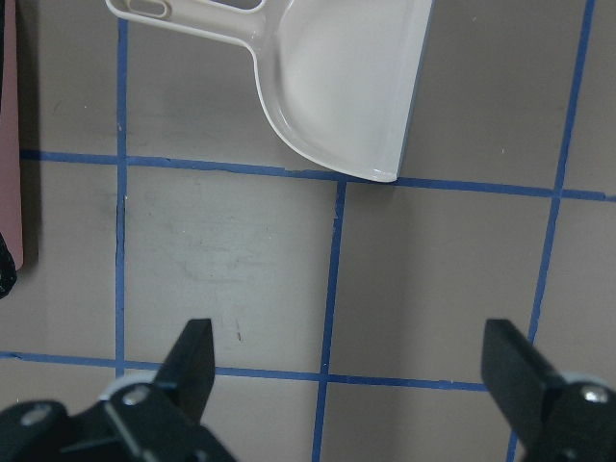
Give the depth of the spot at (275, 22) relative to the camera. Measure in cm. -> The spot at (275, 22) sits about 44.8 cm away.
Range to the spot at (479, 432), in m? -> The depth is 0.523 m.
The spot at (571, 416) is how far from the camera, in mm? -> Estimated at 92 mm.
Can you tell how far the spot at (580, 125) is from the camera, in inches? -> Around 19.4 in.
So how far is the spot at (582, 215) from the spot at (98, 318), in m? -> Just about 0.555 m.
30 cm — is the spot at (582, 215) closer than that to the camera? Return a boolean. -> false
